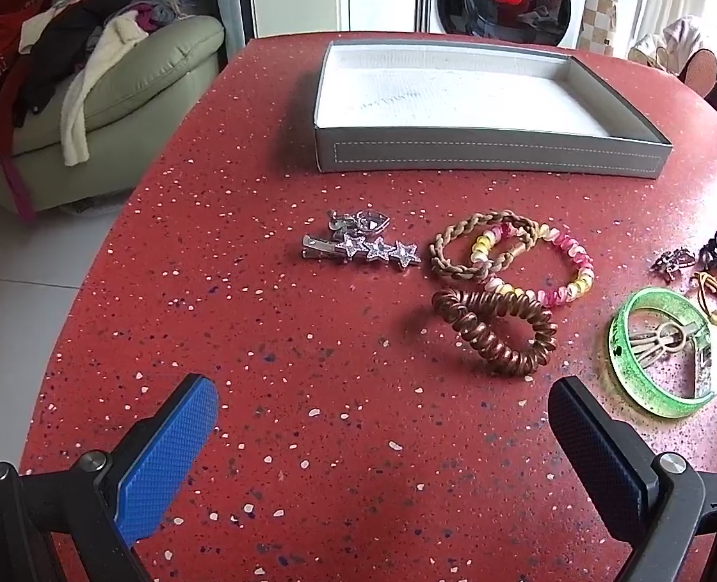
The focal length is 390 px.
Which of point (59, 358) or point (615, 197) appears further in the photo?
point (615, 197)

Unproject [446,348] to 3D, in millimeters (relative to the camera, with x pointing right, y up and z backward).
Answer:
(40, -27, -179)

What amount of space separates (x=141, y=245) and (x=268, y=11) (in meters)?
1.043

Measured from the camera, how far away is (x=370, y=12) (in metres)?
1.161

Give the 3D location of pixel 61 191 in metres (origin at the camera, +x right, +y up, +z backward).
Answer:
(-0.921, 0.284, -0.936)

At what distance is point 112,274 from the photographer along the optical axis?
0.216 m

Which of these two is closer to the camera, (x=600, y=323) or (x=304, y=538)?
(x=304, y=538)

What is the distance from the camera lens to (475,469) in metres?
0.142

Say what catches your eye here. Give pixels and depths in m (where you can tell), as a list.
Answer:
- green sofa (107,96): 0.755 m
- red table (312,467): 0.148 m
- grey tray (489,160): 0.255 m
- brown coil hair tie (495,332)
- silver star clip (358,245): 0.208 m

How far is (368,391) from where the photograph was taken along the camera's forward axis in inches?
6.60

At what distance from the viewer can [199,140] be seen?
31.2 cm

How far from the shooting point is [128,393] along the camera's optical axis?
16.9 centimetres

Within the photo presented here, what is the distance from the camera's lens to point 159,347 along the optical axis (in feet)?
0.607

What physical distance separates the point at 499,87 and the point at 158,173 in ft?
1.116

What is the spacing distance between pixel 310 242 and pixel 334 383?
0.265 ft

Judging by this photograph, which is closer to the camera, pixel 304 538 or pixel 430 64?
pixel 304 538

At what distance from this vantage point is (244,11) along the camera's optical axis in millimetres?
919

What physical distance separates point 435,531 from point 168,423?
0.104 meters
